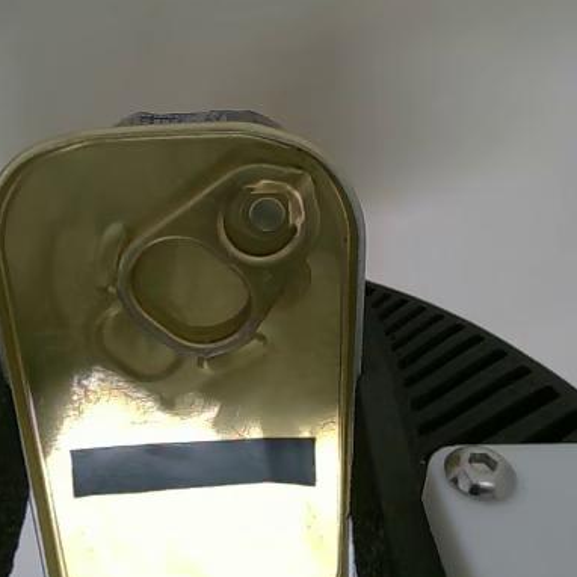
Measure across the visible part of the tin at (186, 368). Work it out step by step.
Actual span ≈ 5.2 cm
Endpoints: (5, 368), (358, 368)
Span in the image = 358 − 5 = 353 px
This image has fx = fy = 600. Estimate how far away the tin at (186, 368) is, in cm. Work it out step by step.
Distance from the camera = focal length × actual span / span in the image = 600 × 5.2 / 353 = 8.8 cm
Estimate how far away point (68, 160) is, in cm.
8.1
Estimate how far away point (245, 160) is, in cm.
8.2
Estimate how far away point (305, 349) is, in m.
0.09
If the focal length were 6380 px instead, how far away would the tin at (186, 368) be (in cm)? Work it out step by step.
Distance from the camera = focal length × actual span / span in the image = 6380 × 5.2 / 353 = 94.0 cm
